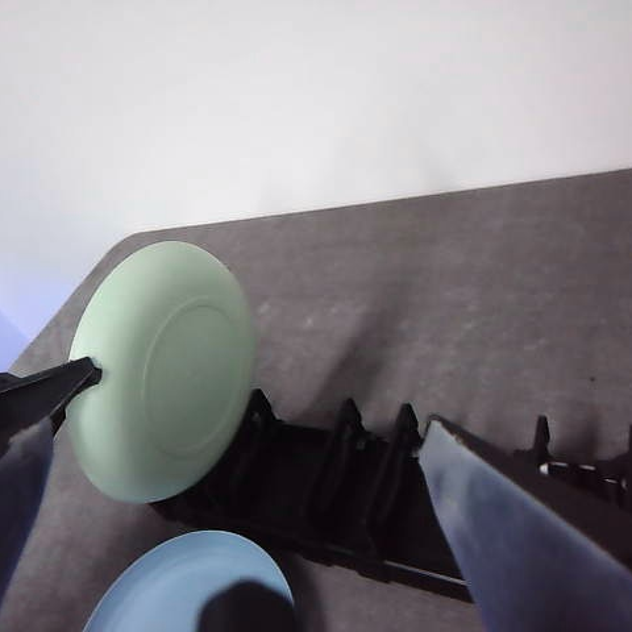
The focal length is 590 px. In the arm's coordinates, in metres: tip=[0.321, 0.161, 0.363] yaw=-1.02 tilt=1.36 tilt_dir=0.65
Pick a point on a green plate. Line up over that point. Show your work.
Green plate: pixel (163, 368)
Going straight down, the gripper lands: below the picture
Error right in the picture ≈ -0.116 m
Error up in the picture ≈ 0.229 m
Picture right, in the arm's axes = (cos(yaw), sin(yaw)) = (cos(-1.02), sin(-1.02)) = (0.523, -0.852)
Picture up, in the arm's axes = (-sin(yaw), cos(yaw)) = (0.852, 0.523)
Move = error right × picture right + error up × picture up = -0.116 × (0.523, -0.852) + 0.229 × (0.852, 0.523) = (0.134, 0.219) m
Goal = tip + move = (0.321, 0.161) + (0.134, 0.219) = (0.455, 0.380) m
Length of the move = √(0.134² + 0.219²) = 0.257 m
Lined up already (within 0.02 m)? 0.257 ≥ 0.02, so no
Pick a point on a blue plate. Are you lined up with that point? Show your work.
Blue plate: pixel (190, 585)
Going straight down, the gripper lands: below the picture
Error right in the picture ≈ -0.191 m
Error up in the picture ≈ 0.197 m
Picture right, in the arm's axes = (cos(yaw), sin(yaw)) = (cos(-1.02), sin(-1.02)) = (0.523, -0.852)
Picture up, in the arm's axes = (-sin(yaw), cos(yaw)) = (0.852, 0.523)
Move = error right × picture right + error up × picture up = -0.191 × (0.523, -0.852) + 0.197 × (0.852, 0.523) = (0.068, 0.266) m
Goal = tip + move = (0.321, 0.161) + (0.068, 0.266) = (0.389, 0.427) m
Length of the move = √(0.068² + 0.266²) = 0.275 m
Lined up (within 0.02 m)? 0.275 ≥ 0.02, so no
